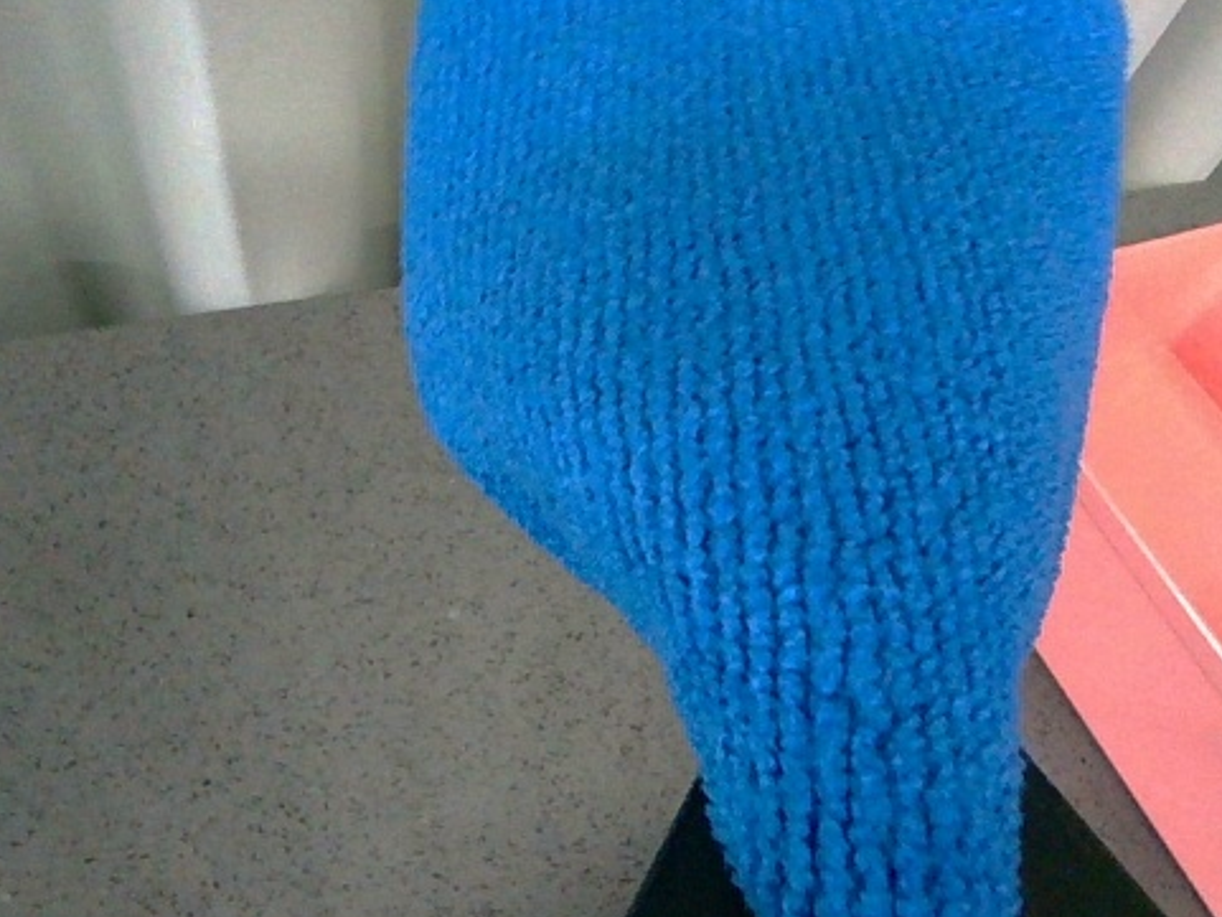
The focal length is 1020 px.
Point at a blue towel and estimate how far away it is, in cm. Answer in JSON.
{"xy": [768, 118], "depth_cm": 10.0}
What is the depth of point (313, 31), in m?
0.372
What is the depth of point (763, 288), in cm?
8.5
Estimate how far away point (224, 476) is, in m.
0.435
